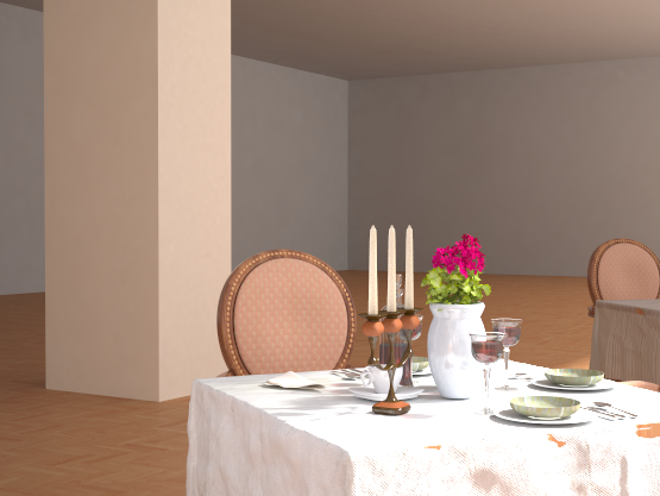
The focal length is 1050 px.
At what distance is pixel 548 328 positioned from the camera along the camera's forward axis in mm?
9937

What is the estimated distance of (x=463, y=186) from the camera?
20.9 m

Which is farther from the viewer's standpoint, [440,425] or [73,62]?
[73,62]

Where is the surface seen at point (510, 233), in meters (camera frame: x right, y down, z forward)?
(3.51, -0.28, 20.40)

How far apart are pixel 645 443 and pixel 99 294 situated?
15.8 ft

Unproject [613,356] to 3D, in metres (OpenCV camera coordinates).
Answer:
(1.15, 0.44, 4.24)

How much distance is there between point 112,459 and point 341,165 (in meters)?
17.9

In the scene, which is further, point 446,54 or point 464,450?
point 446,54

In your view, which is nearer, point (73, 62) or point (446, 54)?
point (73, 62)

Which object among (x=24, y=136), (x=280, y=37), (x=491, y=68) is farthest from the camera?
(x=491, y=68)

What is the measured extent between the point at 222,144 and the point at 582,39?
39.7 feet

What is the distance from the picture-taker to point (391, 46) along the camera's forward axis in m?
18.0

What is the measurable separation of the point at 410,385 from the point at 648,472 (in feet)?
1.59

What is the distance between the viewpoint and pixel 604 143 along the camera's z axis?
19360 millimetres

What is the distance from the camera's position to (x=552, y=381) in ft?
6.75

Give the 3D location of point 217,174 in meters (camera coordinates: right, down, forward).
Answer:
(-0.67, -0.44, 6.33)

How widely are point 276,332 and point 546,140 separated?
58.6 feet

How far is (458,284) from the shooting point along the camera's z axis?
6.28 feet

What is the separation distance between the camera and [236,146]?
62.5ft

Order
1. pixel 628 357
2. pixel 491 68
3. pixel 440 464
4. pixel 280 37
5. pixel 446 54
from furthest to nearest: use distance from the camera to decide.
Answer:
1. pixel 491 68
2. pixel 446 54
3. pixel 280 37
4. pixel 628 357
5. pixel 440 464

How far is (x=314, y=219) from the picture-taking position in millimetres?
21271

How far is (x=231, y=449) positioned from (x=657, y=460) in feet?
2.51

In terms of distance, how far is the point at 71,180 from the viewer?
6.24 metres
